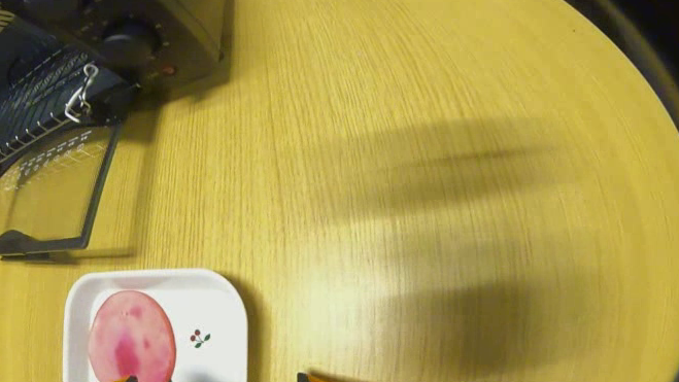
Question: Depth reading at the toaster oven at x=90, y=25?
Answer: Around 14.2 cm.

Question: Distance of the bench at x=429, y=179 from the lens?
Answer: Its depth is about 17.0 cm.

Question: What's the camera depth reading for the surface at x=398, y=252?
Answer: Close to 16.0 cm.

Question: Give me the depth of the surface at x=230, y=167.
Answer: 19.6 cm, roughly.

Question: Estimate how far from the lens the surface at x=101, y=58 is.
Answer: It's about 17.3 cm away.

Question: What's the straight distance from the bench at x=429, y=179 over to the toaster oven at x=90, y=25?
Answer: Looks like 21.7 cm.

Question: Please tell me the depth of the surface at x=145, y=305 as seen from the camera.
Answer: Roughly 16.8 cm.

